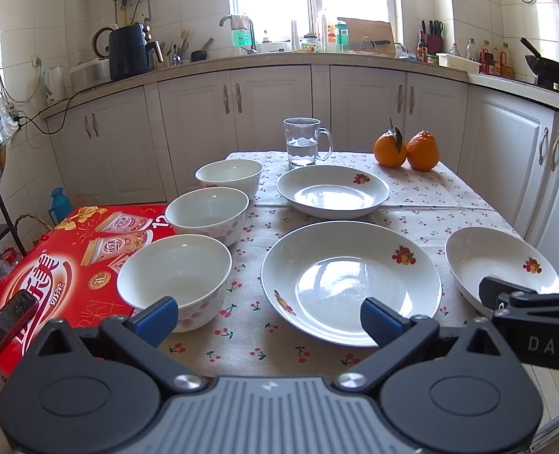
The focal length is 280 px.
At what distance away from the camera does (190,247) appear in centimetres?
28.6

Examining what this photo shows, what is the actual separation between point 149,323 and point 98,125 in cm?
163.6

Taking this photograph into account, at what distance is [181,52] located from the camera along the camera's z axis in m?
1.440

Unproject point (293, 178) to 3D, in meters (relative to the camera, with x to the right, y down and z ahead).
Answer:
(0.024, -0.085, 0.486)

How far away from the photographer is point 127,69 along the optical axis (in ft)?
3.668

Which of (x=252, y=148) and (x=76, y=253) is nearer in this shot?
(x=76, y=253)

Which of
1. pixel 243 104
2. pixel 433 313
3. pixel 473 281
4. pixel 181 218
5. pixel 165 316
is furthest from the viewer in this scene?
pixel 243 104

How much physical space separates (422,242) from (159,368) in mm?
372

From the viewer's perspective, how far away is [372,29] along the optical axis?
1.341 metres

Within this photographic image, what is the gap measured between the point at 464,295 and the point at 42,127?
2.004 m

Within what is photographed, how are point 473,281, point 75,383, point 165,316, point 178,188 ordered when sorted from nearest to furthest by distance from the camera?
point 75,383, point 165,316, point 473,281, point 178,188

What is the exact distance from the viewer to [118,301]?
1.007ft

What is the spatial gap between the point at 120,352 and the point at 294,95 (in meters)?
1.316

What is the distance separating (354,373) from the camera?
0.061 meters

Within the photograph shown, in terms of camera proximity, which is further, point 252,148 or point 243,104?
point 252,148

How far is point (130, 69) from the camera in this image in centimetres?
112.6

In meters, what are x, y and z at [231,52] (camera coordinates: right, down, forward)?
(-0.290, -1.092, 1.486)

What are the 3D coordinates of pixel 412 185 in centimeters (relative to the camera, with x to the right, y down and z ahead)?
(26.8, -8.4, 51.6)

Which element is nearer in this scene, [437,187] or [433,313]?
[433,313]

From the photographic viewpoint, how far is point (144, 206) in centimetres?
53.1

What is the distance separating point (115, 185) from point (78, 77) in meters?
0.742

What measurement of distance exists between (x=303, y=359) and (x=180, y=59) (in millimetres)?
1648

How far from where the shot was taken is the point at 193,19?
135.5 cm
